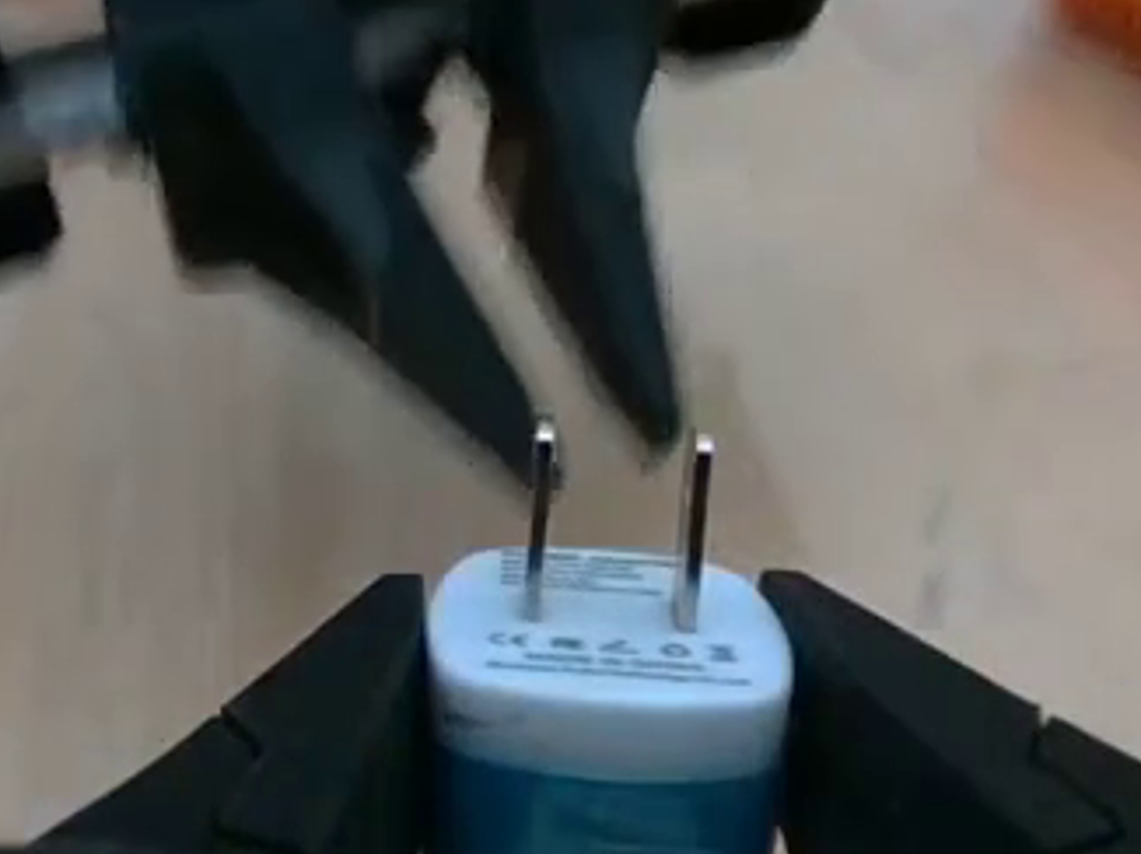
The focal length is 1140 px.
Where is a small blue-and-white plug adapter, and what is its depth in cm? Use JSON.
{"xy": [603, 736], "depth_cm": 8.3}
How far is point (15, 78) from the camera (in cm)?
16.8
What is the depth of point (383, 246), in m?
0.158
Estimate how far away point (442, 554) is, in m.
0.191
